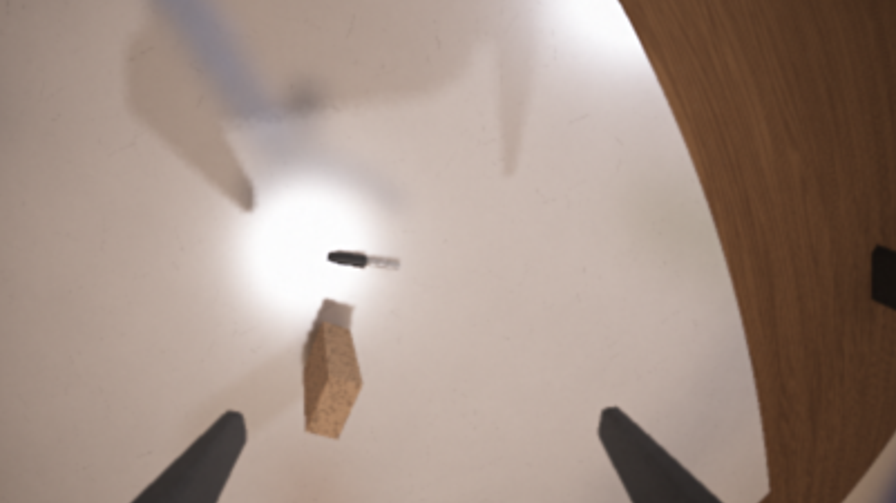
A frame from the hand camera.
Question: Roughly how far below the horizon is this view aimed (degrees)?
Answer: about 66 degrees

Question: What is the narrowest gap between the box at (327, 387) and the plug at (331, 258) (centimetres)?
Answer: about 3.2 cm

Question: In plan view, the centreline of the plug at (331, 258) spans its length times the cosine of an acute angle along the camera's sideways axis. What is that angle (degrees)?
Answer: about 13 degrees

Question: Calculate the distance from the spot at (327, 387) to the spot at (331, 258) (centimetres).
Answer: about 6.6 cm

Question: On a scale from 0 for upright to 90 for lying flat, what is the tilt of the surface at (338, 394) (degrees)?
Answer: about 89 degrees

